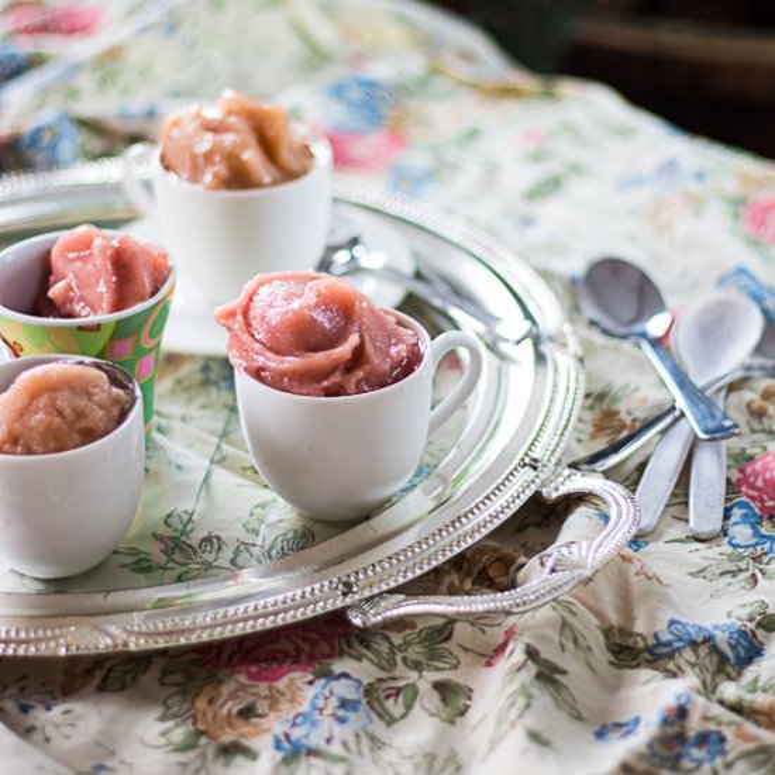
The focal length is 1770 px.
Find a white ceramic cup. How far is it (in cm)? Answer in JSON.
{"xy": [351, 431], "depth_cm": 56.9}
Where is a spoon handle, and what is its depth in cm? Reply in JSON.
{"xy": [708, 486], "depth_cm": 62.8}
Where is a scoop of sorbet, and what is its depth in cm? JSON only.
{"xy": [316, 336], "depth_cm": 57.3}
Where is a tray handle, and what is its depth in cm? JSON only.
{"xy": [553, 561], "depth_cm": 56.2}
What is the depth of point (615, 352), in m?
0.72
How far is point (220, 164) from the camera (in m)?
0.69
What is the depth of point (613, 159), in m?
0.91
